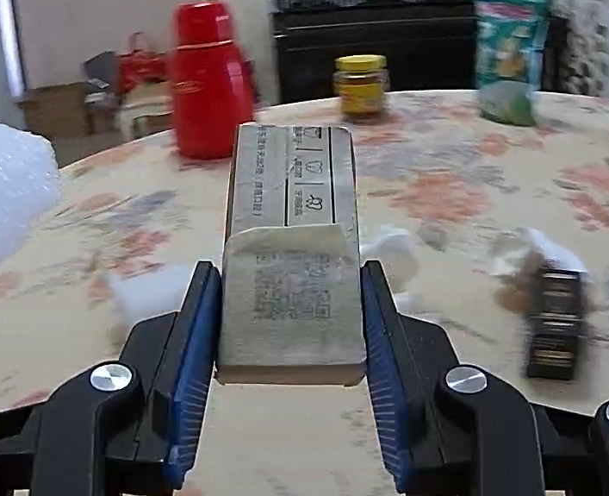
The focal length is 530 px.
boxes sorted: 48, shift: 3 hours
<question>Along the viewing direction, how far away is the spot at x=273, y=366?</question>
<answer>100 mm</answer>
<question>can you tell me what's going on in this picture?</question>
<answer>a gripper with two black and blue jaws is holding a small worn box over a flower-patterned table, with a red flask, a yellow-lidded jar and a green pouch behind it.</answer>
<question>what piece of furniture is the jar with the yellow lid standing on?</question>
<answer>table</answer>
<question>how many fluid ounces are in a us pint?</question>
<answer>16 fluid ounces</answer>
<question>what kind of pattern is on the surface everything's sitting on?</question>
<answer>floral</answer>
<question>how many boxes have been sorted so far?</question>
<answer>48 boxes</answer>
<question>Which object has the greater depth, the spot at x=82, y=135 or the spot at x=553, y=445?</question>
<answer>The spot at x=82, y=135</answer>
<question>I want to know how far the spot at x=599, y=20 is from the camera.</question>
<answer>2051 mm</answer>
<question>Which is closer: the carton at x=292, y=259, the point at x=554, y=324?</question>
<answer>The carton</answer>
